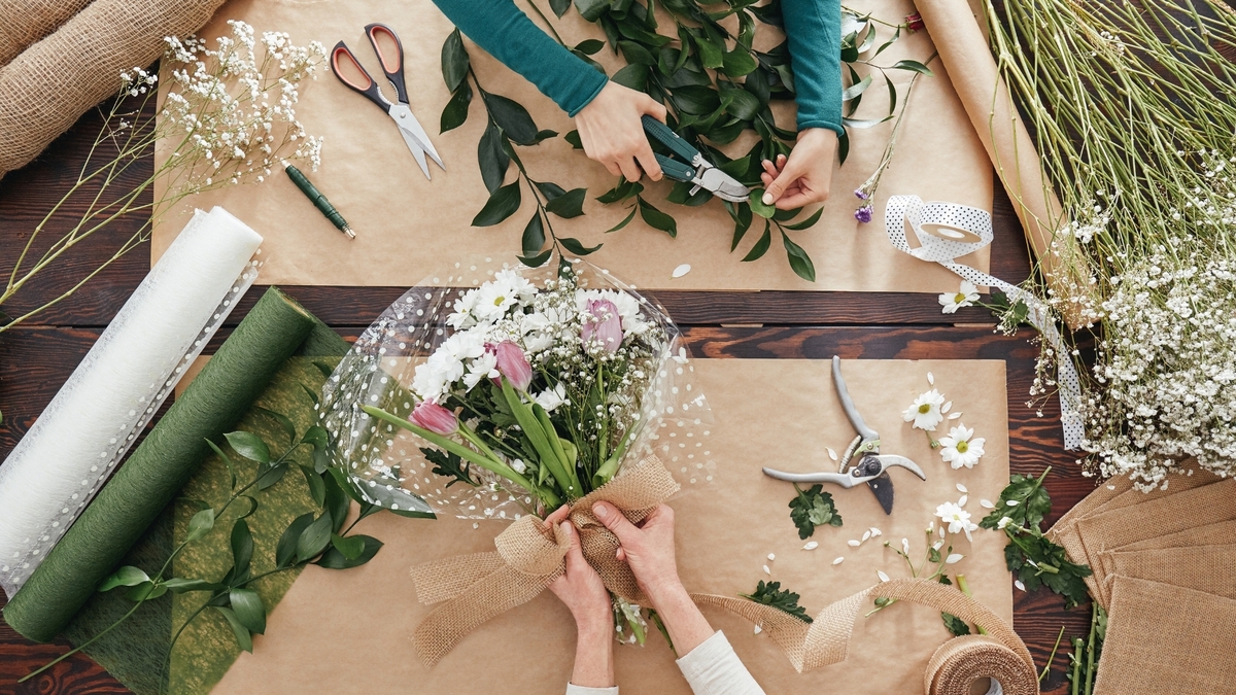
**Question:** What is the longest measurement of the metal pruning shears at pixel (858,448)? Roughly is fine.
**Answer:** Probably 8 inches.

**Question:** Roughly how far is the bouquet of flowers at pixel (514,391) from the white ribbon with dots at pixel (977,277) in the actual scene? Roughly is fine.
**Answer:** Around 24 inches, point to point.

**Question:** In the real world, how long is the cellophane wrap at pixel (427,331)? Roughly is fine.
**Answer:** Around 16 inches long.

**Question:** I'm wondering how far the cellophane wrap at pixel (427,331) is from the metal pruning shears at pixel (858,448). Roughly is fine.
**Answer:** Somewhere around 21 inches.

